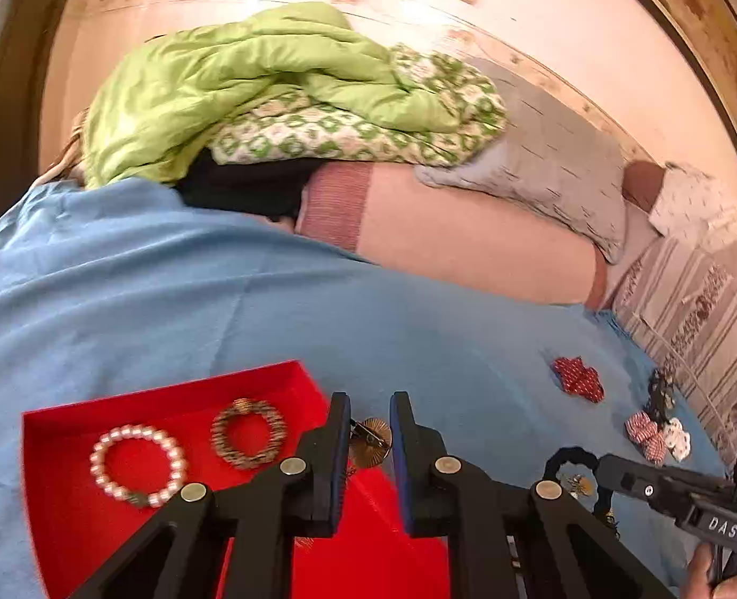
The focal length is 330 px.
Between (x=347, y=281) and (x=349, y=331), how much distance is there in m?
0.118

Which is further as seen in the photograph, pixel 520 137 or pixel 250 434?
pixel 520 137

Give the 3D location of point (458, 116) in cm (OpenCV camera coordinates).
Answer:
(16.1, -33.5, 51.5)

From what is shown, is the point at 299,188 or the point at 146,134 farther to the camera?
the point at 299,188

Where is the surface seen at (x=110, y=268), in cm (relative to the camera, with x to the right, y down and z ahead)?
(-29.7, -4.1, 29.0)

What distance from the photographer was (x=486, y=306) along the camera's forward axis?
0.573 metres

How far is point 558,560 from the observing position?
1.57 inches

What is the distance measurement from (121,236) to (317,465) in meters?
0.414

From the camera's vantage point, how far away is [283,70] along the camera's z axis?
46.1 cm

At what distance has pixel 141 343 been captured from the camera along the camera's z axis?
249mm

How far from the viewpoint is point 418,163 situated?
57.1 centimetres

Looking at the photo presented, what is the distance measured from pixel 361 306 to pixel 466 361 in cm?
15.7

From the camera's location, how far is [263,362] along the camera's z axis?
0.295 meters

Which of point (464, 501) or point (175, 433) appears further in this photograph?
point (175, 433)

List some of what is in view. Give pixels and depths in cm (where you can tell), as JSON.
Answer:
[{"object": "pink bolster", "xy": [480, 234], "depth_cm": 61.5}, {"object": "gold fan-shaped earring", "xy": [371, 439], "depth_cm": 10.9}, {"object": "pearl bracelet", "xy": [137, 465]}, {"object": "open red box", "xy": [81, 521]}, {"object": "brown beaded bracelet", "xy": [250, 440]}]

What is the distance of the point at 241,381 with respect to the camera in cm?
23.6

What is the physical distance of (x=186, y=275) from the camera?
34.9cm

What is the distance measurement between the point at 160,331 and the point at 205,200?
0.307m
